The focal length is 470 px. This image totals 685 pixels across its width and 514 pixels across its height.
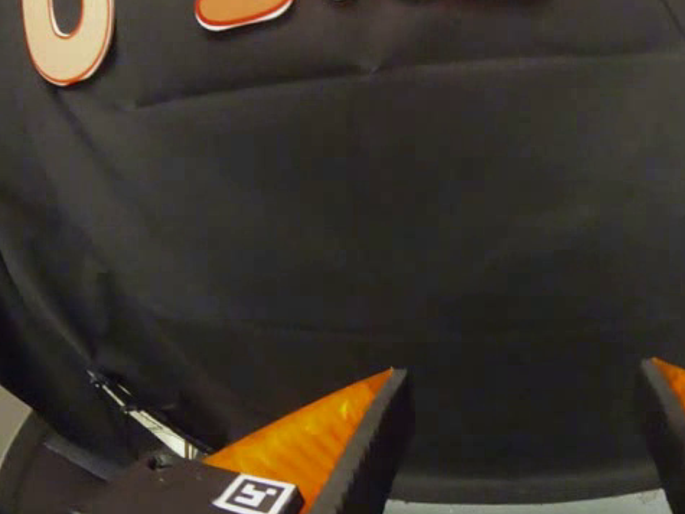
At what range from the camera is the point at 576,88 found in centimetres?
37.1

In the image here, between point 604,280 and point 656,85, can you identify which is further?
point 604,280

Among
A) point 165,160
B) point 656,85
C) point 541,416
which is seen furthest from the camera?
point 541,416

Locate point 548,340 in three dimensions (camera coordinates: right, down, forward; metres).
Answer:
(0.260, 0.133, 0.563)

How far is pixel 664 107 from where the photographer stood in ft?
1.146

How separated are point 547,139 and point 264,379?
0.668 metres

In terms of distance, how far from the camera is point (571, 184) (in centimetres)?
42.9

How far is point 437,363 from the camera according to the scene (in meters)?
0.646

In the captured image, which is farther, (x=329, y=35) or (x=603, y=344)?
(x=603, y=344)

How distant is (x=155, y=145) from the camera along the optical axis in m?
0.575

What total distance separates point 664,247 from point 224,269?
1.909 feet

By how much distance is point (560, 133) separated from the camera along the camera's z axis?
1.319 ft

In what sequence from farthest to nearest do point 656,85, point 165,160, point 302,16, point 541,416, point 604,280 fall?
point 541,416, point 165,160, point 604,280, point 302,16, point 656,85

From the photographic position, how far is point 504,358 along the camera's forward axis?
0.605 m

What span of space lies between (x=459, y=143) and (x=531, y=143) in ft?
0.241

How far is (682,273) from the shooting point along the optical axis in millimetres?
449

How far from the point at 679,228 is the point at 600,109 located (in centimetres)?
19.2

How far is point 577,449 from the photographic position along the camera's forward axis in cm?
72.4

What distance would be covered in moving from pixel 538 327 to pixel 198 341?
23.42 inches

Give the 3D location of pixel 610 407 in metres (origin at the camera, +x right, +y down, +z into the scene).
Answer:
(0.395, 0.301, 0.625)

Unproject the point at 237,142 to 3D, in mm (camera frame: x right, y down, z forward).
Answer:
(-131, -144, 526)

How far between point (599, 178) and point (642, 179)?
4.9 centimetres

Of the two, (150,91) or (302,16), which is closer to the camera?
(302,16)
